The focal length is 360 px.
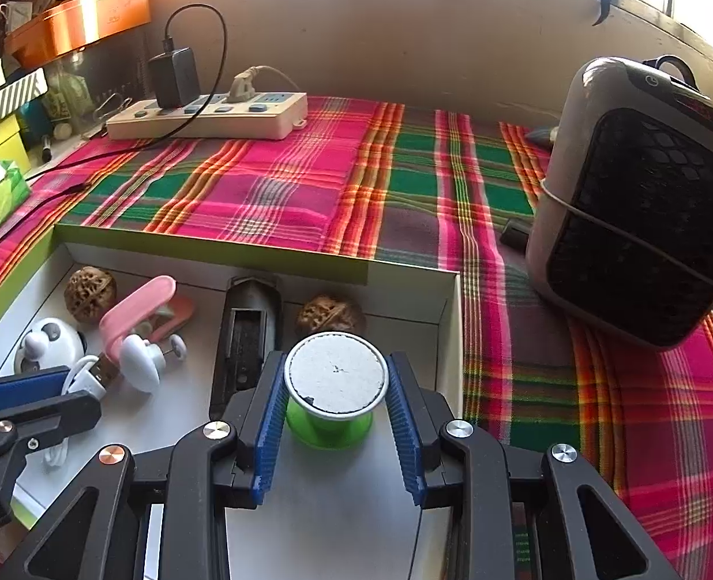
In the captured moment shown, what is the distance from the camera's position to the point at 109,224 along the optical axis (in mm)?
217

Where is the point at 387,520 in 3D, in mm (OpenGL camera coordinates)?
(12, -83, -107)

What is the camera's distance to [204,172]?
0.258 m

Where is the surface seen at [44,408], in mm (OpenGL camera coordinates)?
(-118, -48, -91)

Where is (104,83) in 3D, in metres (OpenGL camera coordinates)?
(-0.391, 0.321, -0.379)

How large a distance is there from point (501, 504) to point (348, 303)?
4.00 inches

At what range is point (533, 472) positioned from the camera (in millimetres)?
67

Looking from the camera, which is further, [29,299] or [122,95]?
[122,95]

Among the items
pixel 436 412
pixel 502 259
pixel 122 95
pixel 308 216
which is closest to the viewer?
pixel 436 412

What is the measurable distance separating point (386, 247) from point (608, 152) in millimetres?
132

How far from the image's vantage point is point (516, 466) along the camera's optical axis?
69 mm

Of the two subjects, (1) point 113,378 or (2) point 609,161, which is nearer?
(2) point 609,161

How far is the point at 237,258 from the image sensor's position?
0.155 meters

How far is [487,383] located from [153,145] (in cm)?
37.9

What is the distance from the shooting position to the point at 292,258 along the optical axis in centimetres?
15.0

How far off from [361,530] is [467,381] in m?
0.077

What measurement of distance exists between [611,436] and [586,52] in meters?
0.440

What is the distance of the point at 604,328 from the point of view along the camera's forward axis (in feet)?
0.505

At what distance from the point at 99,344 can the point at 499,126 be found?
0.424 m

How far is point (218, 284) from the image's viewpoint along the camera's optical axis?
16.9 centimetres

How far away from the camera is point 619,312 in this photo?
0.464ft

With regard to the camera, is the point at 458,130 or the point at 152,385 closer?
the point at 152,385

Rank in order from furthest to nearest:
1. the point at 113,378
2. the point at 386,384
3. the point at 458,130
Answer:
the point at 458,130, the point at 113,378, the point at 386,384
